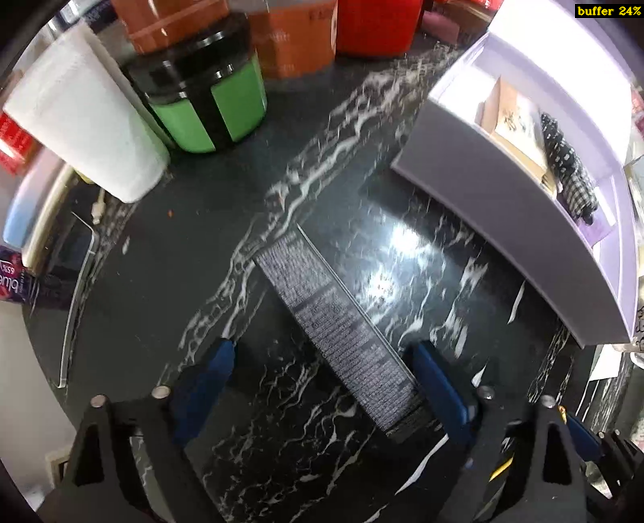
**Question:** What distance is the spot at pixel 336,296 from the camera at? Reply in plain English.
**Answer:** 11.5 cm or so.

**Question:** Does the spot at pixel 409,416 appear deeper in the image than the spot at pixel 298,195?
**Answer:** No

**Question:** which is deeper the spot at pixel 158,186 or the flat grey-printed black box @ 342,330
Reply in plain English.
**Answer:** It would be the spot at pixel 158,186.

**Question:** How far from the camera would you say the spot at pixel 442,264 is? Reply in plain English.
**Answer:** Roughly 11.8 cm from the viewpoint.

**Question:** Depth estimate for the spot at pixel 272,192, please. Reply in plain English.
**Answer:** The camera is 12.9 cm from the spot at pixel 272,192.

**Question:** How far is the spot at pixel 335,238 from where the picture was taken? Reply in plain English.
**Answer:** Depth: 12.2 cm.

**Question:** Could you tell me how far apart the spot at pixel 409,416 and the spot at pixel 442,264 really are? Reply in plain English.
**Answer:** The distance is about 7.9 cm.

